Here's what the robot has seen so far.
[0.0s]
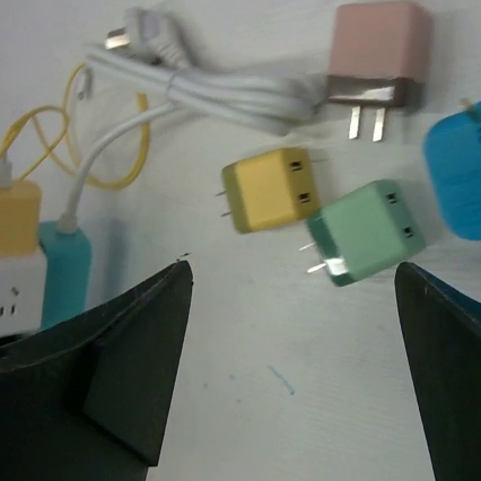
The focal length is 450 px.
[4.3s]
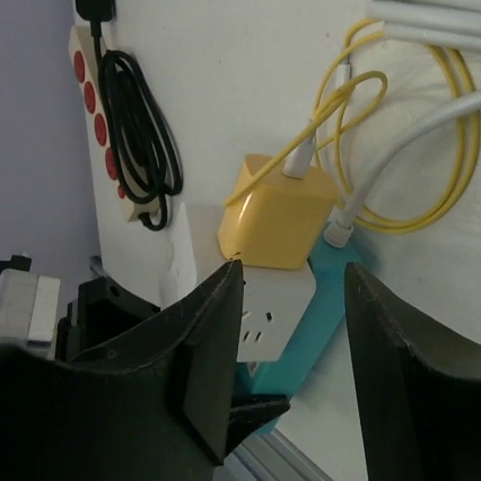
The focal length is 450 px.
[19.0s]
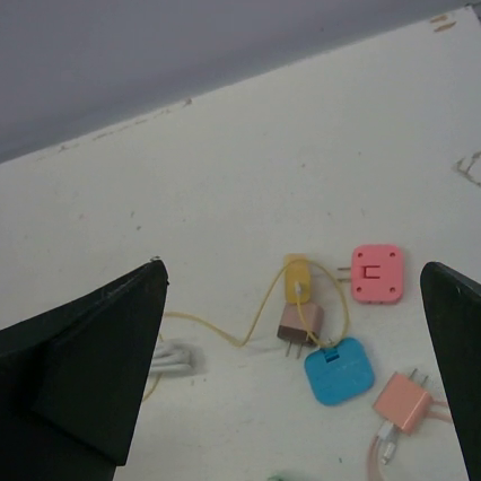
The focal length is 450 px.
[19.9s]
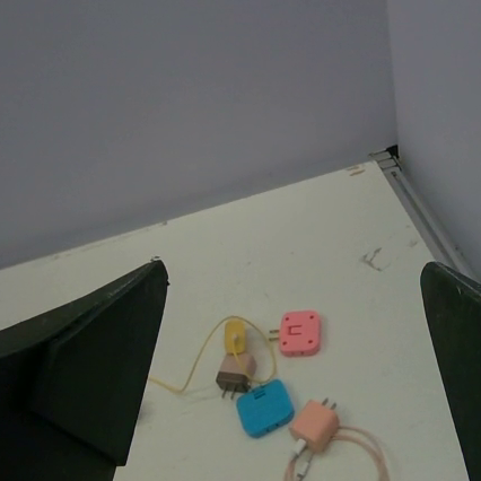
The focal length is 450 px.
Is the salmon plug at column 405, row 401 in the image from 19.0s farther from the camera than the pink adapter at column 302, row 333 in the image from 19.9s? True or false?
false
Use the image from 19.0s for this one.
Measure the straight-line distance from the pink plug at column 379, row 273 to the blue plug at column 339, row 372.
about 113 mm
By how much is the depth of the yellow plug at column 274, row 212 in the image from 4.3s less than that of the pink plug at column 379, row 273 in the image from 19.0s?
305 mm
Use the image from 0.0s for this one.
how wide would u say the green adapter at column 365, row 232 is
about 49 mm
